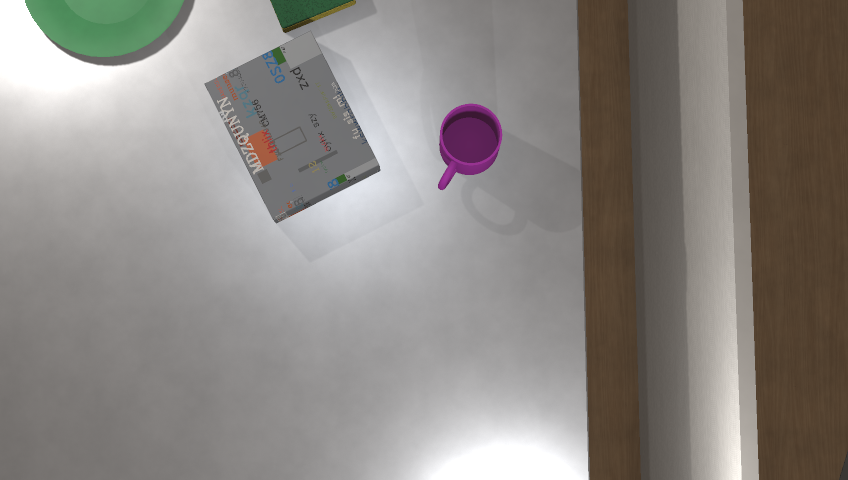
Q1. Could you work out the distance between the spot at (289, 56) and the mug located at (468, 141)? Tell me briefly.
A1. Roughly 0.26 metres.

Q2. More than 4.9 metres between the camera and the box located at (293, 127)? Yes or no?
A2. no

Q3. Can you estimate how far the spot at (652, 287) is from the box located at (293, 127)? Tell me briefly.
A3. Straight line: 0.78 metres.

